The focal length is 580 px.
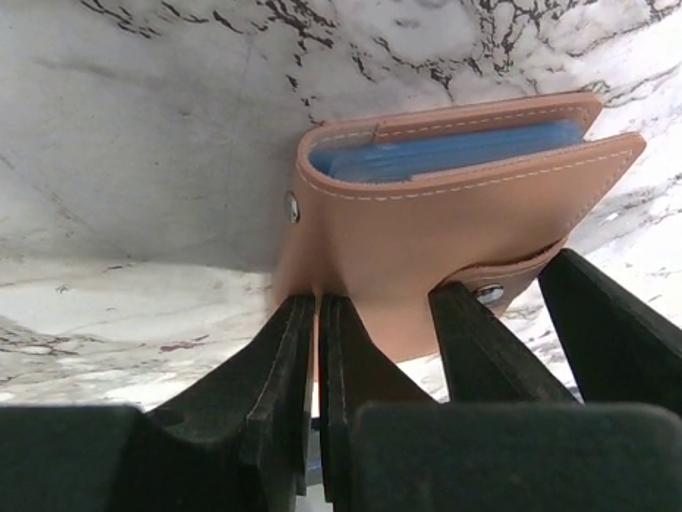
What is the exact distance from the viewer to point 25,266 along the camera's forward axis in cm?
11.6

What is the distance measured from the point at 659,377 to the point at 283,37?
124 mm

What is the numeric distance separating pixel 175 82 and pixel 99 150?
19mm

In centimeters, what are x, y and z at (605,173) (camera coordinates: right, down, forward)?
(5.9, -1.8, 12.6)

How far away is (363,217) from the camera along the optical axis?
113 millimetres

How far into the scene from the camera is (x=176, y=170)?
0.353 ft

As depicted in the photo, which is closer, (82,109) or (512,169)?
(82,109)

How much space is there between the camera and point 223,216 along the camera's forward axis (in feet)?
0.410

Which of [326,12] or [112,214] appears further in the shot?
[112,214]

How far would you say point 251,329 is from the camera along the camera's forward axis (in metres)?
0.181

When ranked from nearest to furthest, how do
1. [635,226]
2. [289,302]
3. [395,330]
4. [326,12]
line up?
[326,12]
[289,302]
[395,330]
[635,226]

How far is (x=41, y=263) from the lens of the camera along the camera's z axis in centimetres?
11.7

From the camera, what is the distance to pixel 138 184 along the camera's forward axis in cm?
10.7

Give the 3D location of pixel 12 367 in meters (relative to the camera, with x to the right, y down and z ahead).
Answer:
(-0.085, 0.029, 0.150)

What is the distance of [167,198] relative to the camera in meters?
0.114

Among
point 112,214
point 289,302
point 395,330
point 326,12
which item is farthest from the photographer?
point 395,330

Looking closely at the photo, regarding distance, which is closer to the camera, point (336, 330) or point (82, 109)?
point (82, 109)

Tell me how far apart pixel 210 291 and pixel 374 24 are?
0.277 ft

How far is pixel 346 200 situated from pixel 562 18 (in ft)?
0.178

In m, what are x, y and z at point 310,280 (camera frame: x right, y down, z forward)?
(-0.007, 0.006, 0.136)

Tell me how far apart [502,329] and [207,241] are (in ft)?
0.242

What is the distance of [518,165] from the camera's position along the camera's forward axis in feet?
0.372

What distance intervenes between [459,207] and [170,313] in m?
0.082
